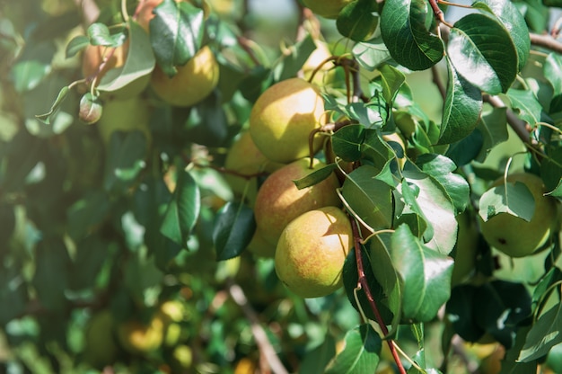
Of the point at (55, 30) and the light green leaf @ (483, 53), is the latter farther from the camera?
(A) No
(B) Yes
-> A
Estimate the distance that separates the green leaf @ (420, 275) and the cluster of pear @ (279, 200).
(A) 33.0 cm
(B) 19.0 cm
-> B
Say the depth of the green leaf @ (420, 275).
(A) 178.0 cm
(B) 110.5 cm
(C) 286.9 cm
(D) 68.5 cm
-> D
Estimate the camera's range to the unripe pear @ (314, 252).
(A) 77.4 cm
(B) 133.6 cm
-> A
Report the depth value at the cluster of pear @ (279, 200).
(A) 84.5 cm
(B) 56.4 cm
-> A
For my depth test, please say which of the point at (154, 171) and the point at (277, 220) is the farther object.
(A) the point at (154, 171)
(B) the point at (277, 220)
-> A
